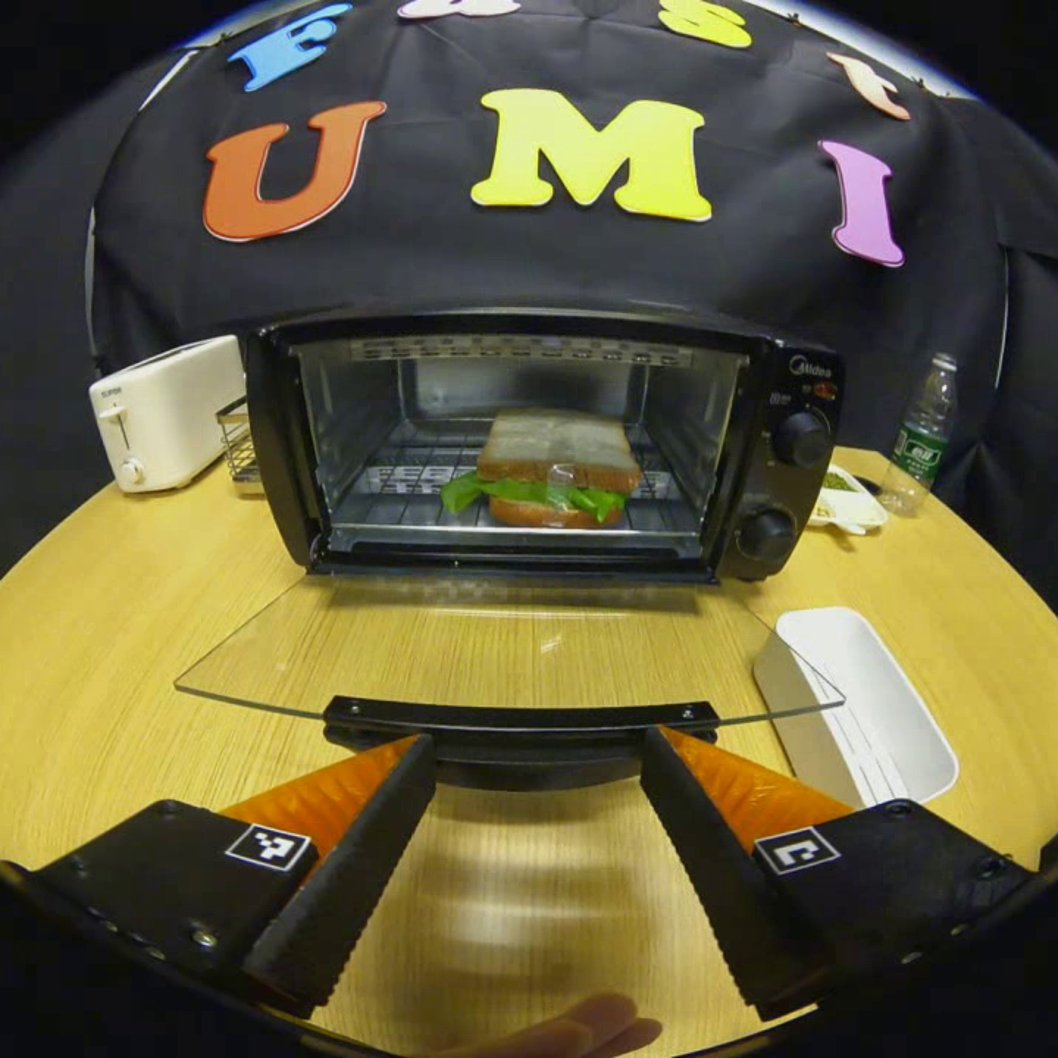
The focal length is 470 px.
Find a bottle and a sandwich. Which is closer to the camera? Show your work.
Bottle: at (916, 457), depth ~ 36.6 cm
Sandwich: at (557, 468), depth ~ 26.6 cm
Compare the depths: 26.6 < 36.6
Closer: sandwich
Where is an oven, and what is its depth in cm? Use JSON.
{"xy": [387, 391], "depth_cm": 36.0}
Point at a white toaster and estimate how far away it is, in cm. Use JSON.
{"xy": [159, 401], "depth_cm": 32.8}
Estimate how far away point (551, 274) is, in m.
0.525
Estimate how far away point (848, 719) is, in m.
0.192
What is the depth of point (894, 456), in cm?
39.9
